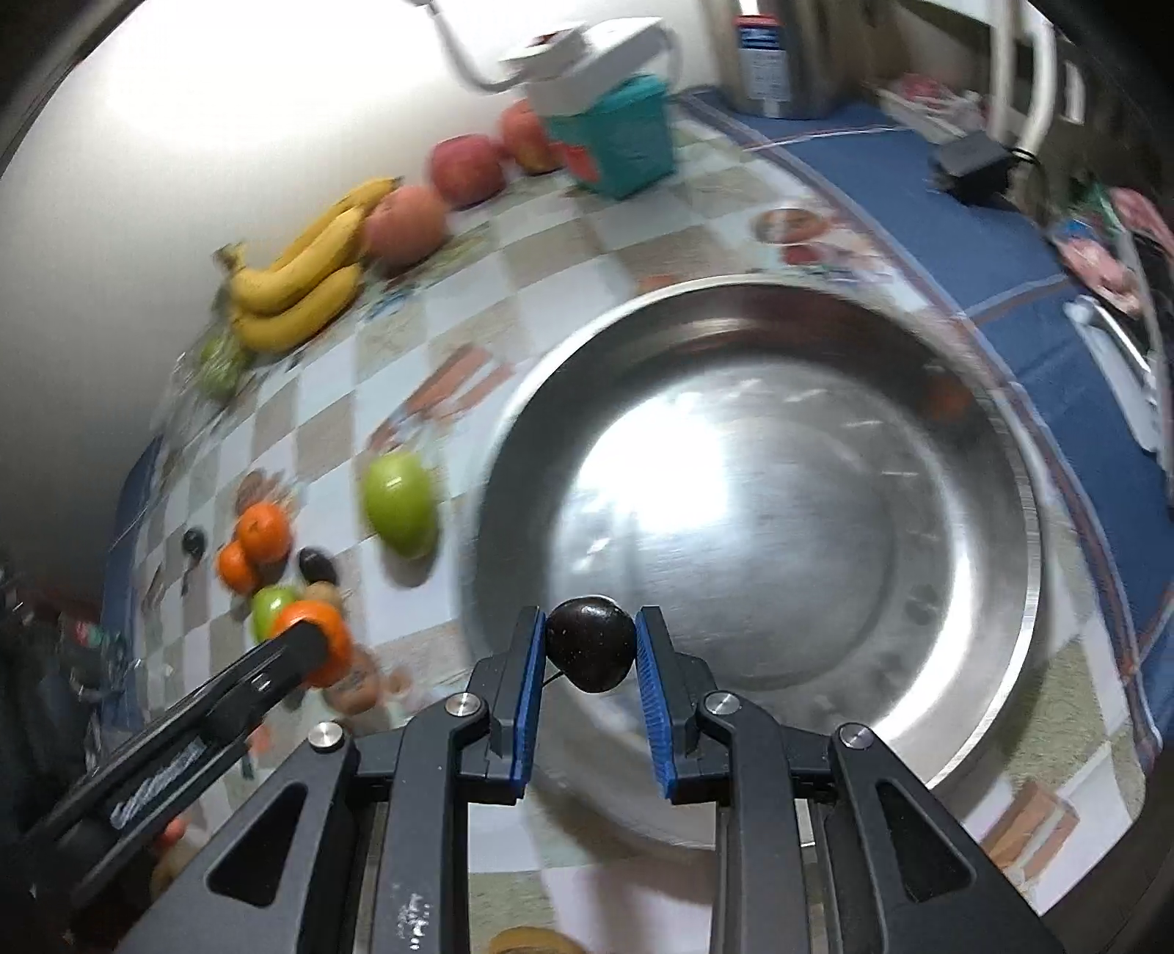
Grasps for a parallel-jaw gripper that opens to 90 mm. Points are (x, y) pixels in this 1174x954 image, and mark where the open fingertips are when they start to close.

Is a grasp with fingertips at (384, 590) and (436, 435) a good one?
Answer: Yes

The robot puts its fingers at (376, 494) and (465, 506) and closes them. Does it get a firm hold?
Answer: Yes

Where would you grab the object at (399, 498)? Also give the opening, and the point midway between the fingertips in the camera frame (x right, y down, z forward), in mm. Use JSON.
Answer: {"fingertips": [[384, 591], [440, 434]], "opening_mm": 87, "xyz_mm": [-88, 3, 218]}

